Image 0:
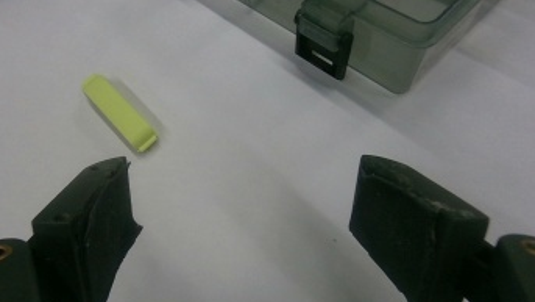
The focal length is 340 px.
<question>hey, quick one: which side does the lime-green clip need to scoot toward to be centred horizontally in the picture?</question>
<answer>right</answer>
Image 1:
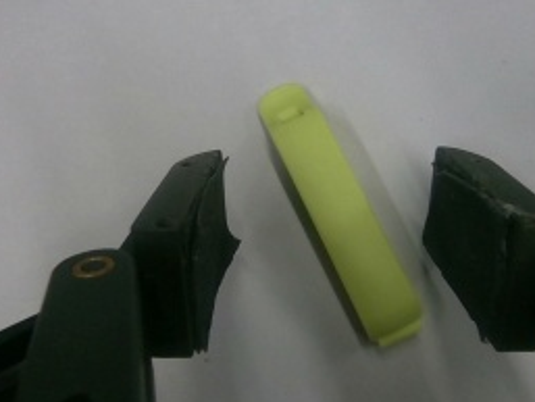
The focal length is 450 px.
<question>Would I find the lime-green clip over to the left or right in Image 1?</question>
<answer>right</answer>
